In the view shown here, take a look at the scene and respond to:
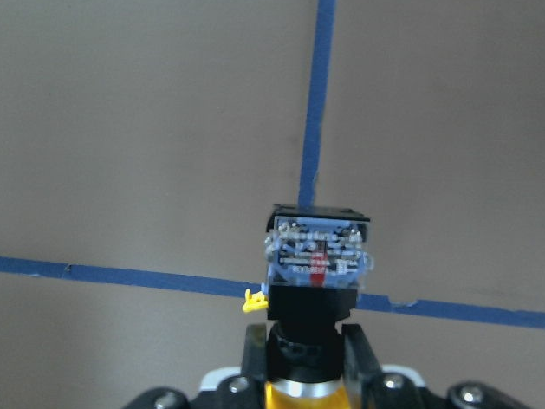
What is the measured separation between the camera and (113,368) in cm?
24.7

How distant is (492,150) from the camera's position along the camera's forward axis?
0.226 m

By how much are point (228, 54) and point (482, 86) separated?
144 mm

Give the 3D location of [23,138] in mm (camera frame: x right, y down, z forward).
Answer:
(-148, -39, 239)

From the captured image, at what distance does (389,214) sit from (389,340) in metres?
0.075

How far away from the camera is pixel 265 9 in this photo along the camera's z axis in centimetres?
22.6

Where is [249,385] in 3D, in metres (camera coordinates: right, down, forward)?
(-0.006, 0.051, 0.112)

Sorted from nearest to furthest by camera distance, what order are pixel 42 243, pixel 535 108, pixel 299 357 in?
pixel 299 357, pixel 535 108, pixel 42 243

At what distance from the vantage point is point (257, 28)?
22.7 cm

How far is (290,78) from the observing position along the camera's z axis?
229mm

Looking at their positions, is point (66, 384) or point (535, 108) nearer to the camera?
point (535, 108)

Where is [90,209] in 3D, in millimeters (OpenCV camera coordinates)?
(-109, 3, 240)

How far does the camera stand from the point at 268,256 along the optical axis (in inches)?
5.41

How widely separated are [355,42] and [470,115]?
0.076m

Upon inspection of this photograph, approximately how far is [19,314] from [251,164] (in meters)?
0.171

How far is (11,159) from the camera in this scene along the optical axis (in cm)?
24.0

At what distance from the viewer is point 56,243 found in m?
0.243

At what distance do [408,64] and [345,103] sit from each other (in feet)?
0.134

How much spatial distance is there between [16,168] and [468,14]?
0.275m

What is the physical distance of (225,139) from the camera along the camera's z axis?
23.3 centimetres

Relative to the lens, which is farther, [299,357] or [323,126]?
[323,126]

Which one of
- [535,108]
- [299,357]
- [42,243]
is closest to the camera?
[299,357]
